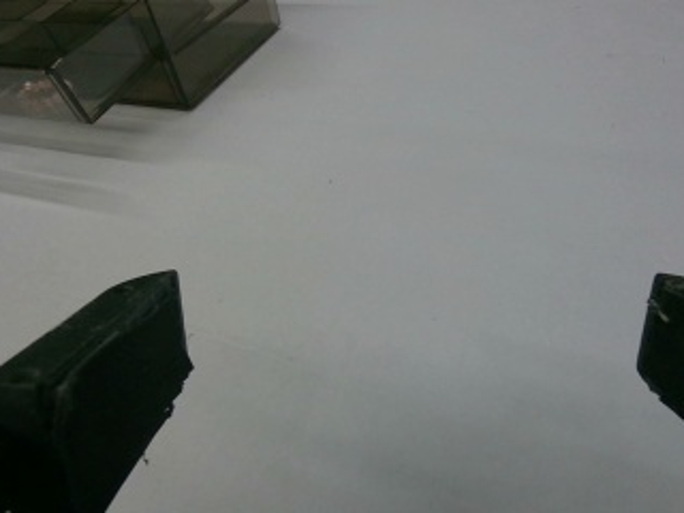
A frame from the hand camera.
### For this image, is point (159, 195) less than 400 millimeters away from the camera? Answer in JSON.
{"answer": true}

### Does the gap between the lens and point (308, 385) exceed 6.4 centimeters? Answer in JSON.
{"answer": true}

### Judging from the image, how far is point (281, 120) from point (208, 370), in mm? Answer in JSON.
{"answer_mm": 165}

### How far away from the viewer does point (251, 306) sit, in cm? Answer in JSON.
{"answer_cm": 18.4}

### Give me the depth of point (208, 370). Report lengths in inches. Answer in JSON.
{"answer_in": 6.6}

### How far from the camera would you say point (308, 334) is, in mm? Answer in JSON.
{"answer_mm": 171}

